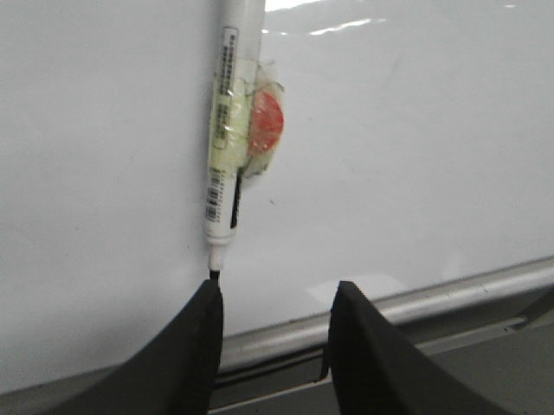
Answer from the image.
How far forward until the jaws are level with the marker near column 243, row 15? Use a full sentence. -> To be level with the marker near column 243, row 15, the gripper must still advance 7.2 cm.
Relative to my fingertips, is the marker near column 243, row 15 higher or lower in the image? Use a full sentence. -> In the image, the marker near column 243, row 15 appears higher than the fingertips.
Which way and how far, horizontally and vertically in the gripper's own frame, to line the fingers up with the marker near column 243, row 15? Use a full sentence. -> To center the marker near column 243, row 15 on the tool axis, the gripper moves 1.1 cm to the left and 7.7 cm up.
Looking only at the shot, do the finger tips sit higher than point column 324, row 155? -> No.
